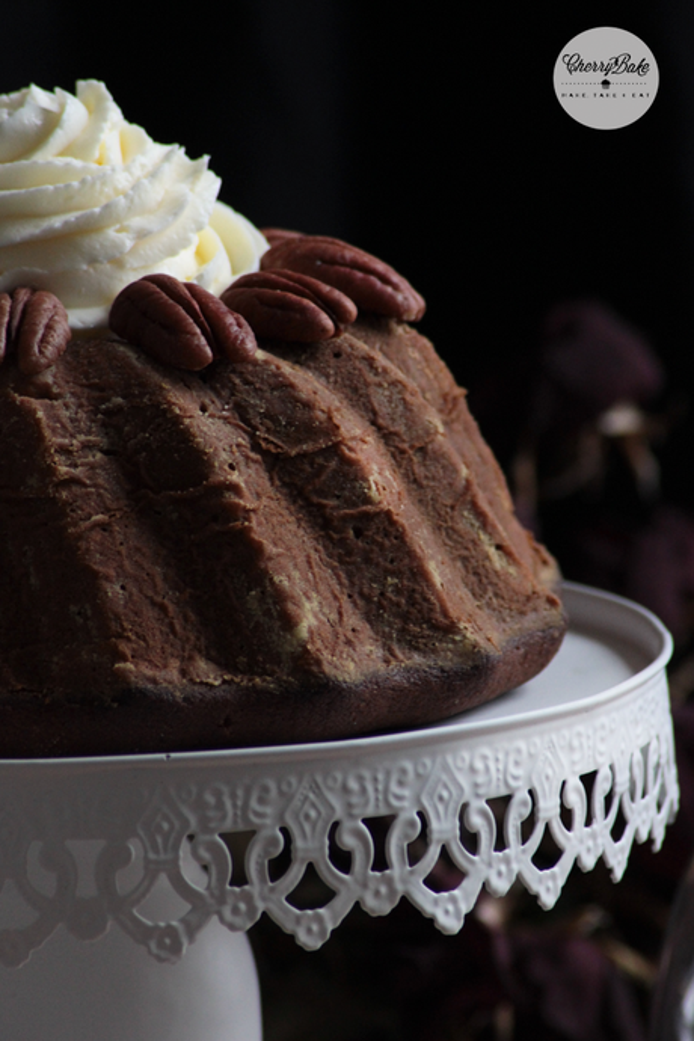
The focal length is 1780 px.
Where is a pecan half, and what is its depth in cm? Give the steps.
Pixel: (347, 273)
Edges: (276, 243), (424, 307)
Apparent size = √((424 - 276)² + (307 - 243)²) = 161 px
Real size ≈ 3.1 cm
Depth = focal length × real size / apparent size = 1780 × 3.1 / 161 = 34.3 cm
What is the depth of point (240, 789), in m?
0.288
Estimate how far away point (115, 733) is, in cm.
30.3
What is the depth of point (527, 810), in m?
0.306
